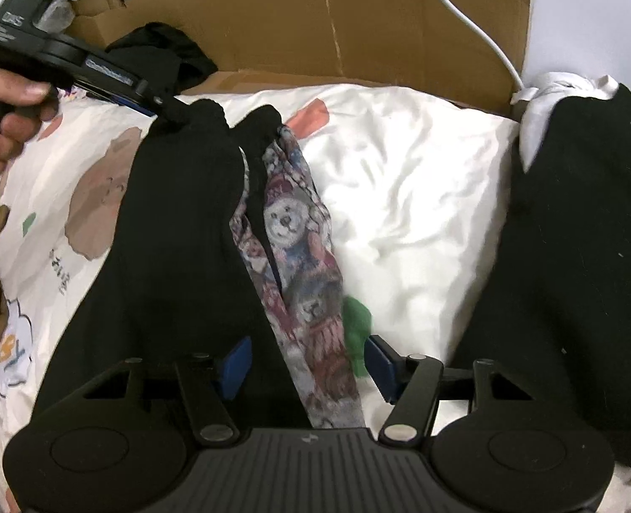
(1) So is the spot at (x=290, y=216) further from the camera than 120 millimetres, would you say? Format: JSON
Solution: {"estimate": true}
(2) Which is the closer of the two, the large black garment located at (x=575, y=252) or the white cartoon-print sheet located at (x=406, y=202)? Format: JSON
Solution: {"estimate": "large black garment"}
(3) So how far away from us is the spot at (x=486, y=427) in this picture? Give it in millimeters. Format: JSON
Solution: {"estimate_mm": 52}
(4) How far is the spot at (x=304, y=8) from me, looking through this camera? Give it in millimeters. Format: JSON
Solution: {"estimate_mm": 305}
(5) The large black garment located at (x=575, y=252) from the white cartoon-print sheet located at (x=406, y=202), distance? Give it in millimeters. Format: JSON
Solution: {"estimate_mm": 135}
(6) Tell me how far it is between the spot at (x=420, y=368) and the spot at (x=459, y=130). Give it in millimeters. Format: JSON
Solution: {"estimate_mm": 245}
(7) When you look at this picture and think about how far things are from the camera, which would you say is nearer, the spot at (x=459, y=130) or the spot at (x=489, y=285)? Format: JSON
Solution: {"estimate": "spot at (x=489, y=285)"}
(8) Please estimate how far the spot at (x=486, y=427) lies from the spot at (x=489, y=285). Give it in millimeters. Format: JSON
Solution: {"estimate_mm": 125}
